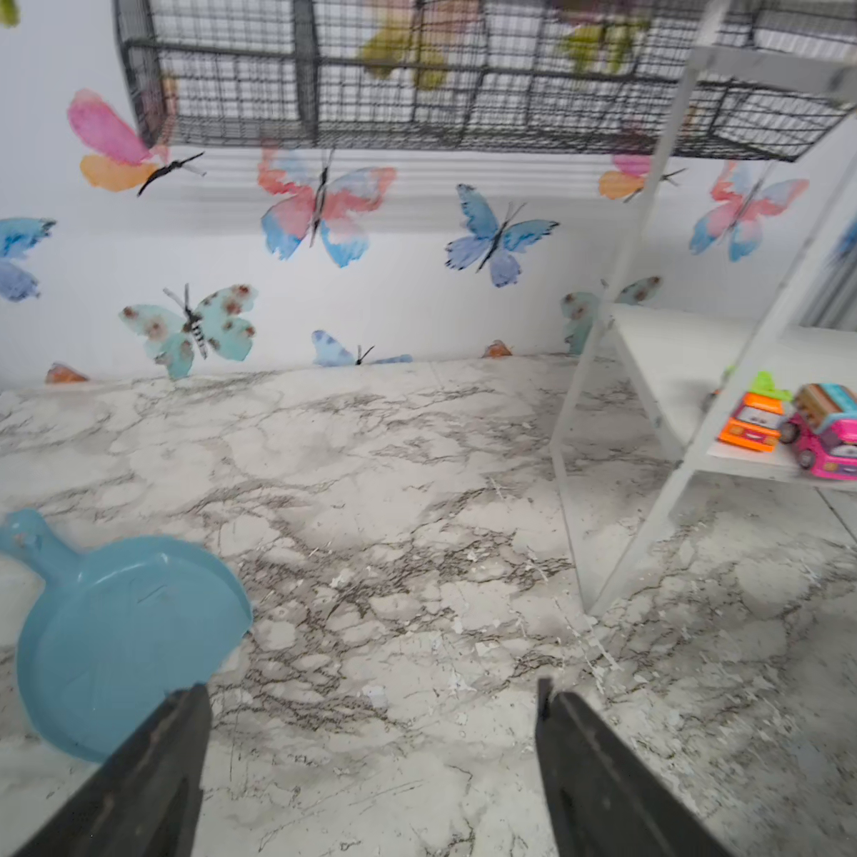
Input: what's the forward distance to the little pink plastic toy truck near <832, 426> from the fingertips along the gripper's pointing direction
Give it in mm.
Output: 175 mm
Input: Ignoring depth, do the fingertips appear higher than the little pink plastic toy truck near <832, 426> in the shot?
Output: no
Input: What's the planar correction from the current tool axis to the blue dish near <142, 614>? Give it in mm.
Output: 168 mm left / 182 mm down
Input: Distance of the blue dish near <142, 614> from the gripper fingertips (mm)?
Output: 317 mm
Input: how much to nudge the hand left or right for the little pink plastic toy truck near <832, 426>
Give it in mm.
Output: 254 mm right
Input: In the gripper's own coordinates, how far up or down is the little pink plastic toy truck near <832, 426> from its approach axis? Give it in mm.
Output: 26 mm down
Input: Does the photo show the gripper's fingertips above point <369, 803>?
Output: yes
